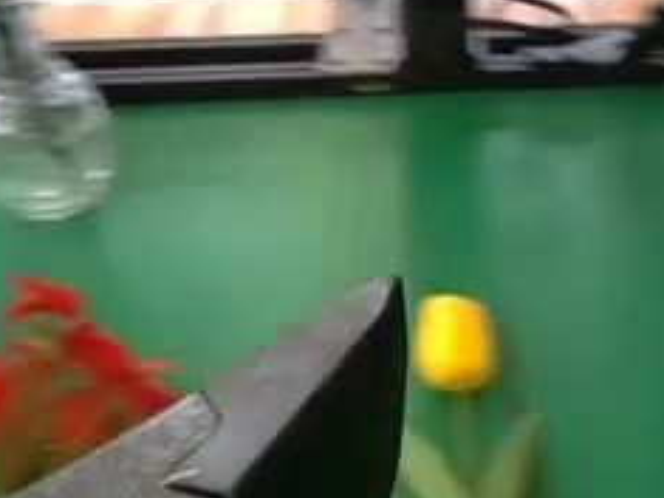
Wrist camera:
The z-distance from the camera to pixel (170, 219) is 57.9 cm.
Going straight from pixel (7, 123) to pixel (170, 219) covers 10.5 cm.
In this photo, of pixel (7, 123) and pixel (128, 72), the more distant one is pixel (128, 72).
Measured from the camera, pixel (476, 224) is 54.3 cm away.
